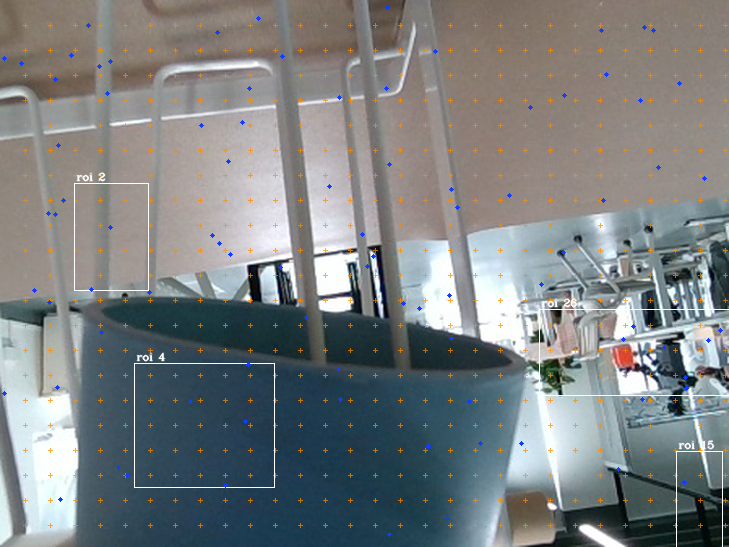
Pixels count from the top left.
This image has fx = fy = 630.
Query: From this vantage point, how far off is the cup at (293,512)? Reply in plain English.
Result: 7.5 cm.
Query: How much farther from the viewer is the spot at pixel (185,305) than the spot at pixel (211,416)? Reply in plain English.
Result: Close to 5.6 cm.
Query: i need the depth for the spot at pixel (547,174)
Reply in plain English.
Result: 44.7 cm, roughly.
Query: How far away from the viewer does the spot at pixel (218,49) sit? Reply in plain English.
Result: It's about 22.5 cm away.
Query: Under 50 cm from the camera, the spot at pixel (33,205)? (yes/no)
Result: yes
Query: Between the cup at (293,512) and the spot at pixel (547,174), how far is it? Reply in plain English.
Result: approx 40.7 cm
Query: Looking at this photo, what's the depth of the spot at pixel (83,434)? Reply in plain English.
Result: The camera is 8.8 cm from the spot at pixel (83,434).
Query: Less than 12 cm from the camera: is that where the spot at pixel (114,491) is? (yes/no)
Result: yes
